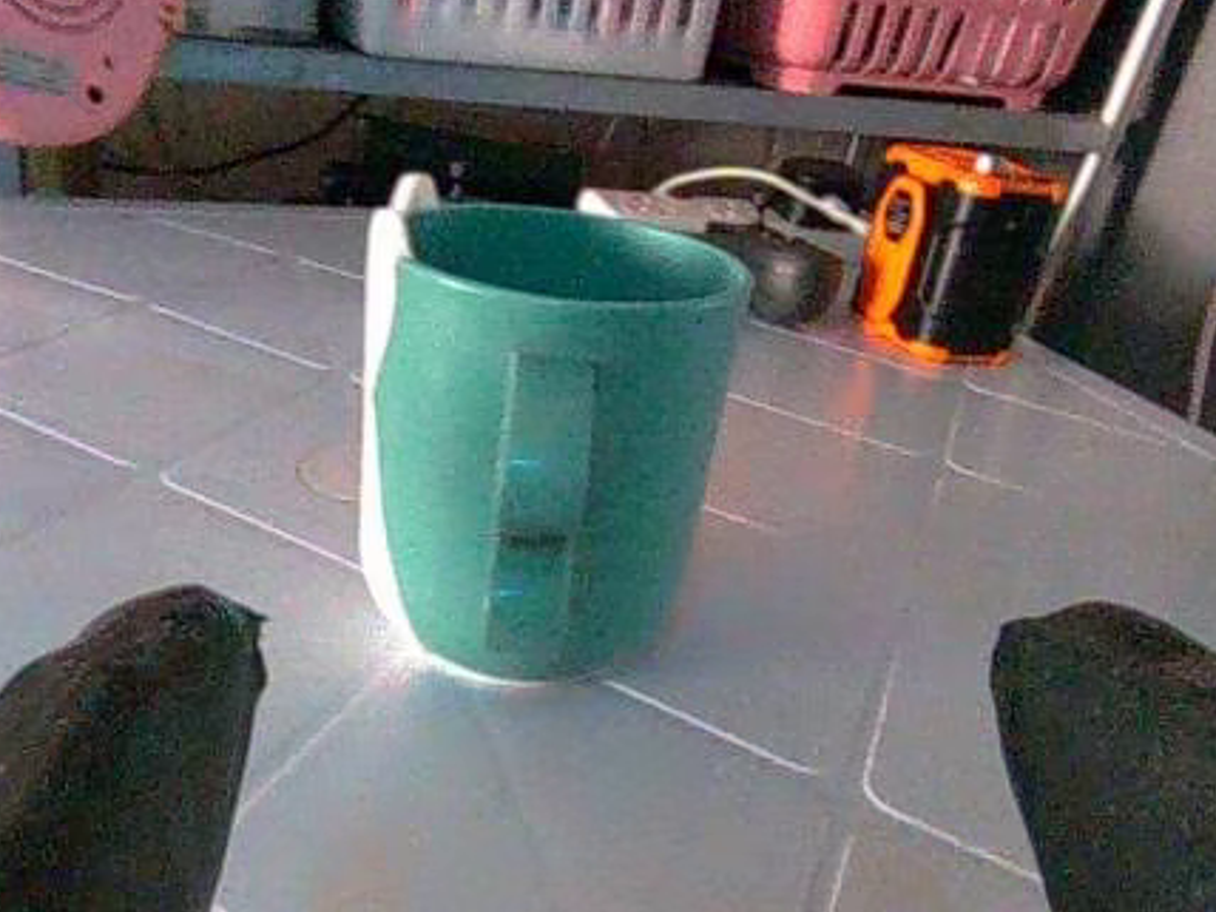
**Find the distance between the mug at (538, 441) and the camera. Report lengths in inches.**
~8.8 inches

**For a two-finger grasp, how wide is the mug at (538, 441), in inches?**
~3.0 inches

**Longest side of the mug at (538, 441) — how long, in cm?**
~11.5 centimeters

